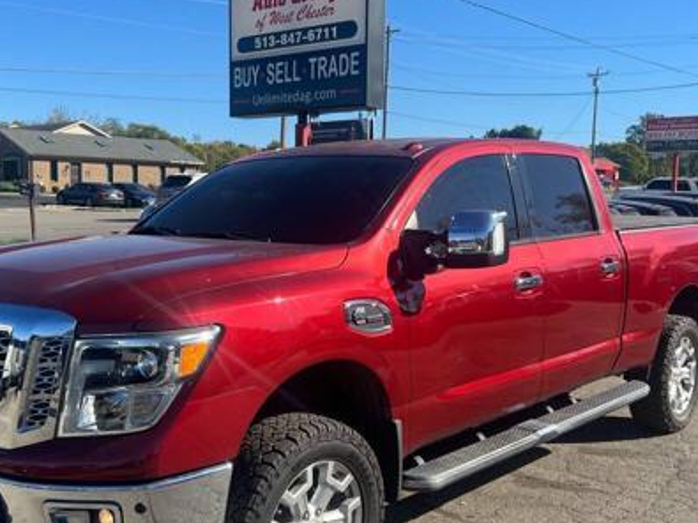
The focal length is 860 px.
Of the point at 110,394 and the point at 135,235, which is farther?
the point at 135,235

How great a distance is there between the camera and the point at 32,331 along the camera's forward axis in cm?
285

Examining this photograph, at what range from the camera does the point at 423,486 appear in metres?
3.78

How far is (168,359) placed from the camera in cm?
283

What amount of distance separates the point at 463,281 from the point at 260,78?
10340 millimetres

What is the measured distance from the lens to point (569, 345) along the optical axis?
500 centimetres

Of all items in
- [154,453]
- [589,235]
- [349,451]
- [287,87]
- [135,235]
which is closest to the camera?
[154,453]

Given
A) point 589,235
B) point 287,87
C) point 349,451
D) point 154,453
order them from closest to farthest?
1. point 154,453
2. point 349,451
3. point 589,235
4. point 287,87

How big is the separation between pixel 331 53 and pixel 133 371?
10.8m

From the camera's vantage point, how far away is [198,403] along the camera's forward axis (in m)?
2.88

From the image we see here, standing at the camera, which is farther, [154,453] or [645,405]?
[645,405]

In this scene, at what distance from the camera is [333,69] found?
12971 mm

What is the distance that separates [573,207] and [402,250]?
192 cm

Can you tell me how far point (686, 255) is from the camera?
20.6 ft

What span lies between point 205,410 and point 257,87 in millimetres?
11473

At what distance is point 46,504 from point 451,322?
6.52ft

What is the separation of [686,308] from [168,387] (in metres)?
5.01

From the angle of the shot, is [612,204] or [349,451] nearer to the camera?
[349,451]

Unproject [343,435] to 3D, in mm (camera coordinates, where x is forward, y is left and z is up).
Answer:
(3395, 23, -691)

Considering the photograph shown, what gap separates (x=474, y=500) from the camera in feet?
16.2

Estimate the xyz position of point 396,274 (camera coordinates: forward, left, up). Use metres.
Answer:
(3.75, -0.21, -0.06)

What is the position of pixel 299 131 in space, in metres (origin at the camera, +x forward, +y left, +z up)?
(13.64, 0.80, 2.07)

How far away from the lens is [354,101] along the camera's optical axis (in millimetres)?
12766
